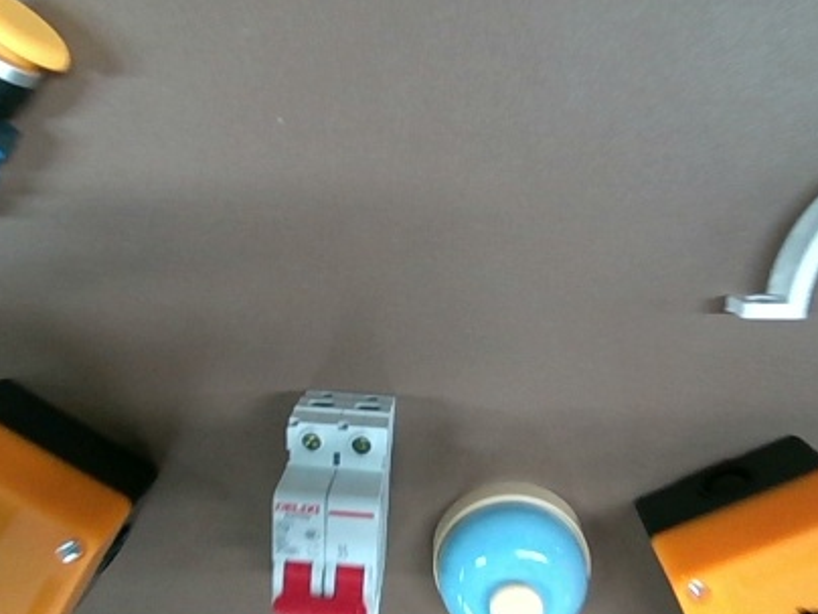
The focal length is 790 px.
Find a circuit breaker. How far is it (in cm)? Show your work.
Pixel: (333, 507)
Edges: (272, 503), (387, 512)
Span in pixels = √((387 − 272)² + (512 − 503)²) = 115 px
True span ≈ 3.8 cm
Depth = focal length × true span / span in pixels = 790 × 3.8 / 115 = 26.1 cm
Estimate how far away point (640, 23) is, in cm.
27.2
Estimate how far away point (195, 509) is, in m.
0.334
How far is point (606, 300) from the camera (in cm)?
29.9
